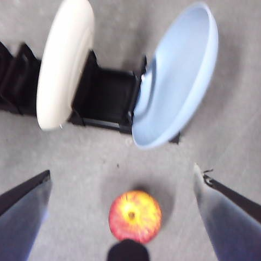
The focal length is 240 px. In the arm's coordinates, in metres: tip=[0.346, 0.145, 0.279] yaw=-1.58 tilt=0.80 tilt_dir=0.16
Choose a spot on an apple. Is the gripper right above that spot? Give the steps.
Apple: pixel (134, 216)
Going straight down, the gripper lands at: (148, 211)
Offset right in the image ≈ -0.018 m
Offset up in the image ≈ -0.005 m
Image right, in the arm's axes = (cos(yaw), sin(yaw)) = (cos(-1.58), sin(-1.58)) = (-0.009, -1.000)
Image up, in the arm's axes = (-sin(yaw), cos(yaw)) = (1.000, -0.009)
Move = offset right × image right + offset up × image up = -0.018 × (-0.009, -1.000) + (-0.005) × (1.000, -0.009) = (-0.005, 0.018) m
Goal = tip + move = (0.346, 0.145) + (-0.005, 0.018) = (0.341, 0.163) m
Distance to move = √((-0.005)² + 0.018²) = 0.019 m
Lined up (within 0.02 m)? 0.019 < 0.02, so yes
